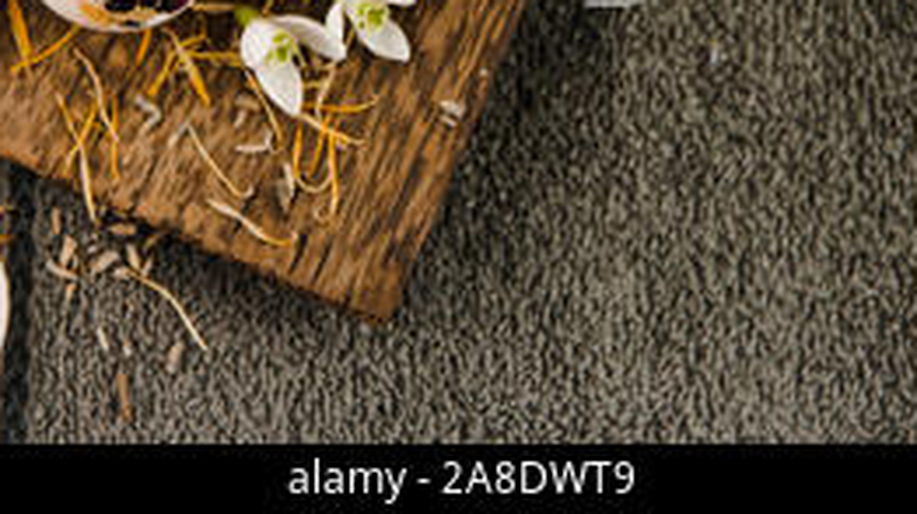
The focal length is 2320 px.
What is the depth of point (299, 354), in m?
0.408
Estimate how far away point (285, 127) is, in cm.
38.0
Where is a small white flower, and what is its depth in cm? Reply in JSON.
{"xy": [285, 54], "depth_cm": 37.3}
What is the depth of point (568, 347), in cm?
41.3
